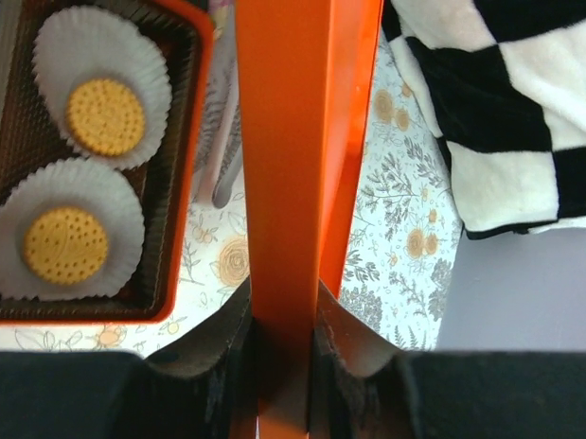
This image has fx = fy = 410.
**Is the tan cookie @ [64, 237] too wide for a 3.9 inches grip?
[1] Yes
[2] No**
[2]

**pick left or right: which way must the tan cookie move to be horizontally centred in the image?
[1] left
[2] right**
[2]

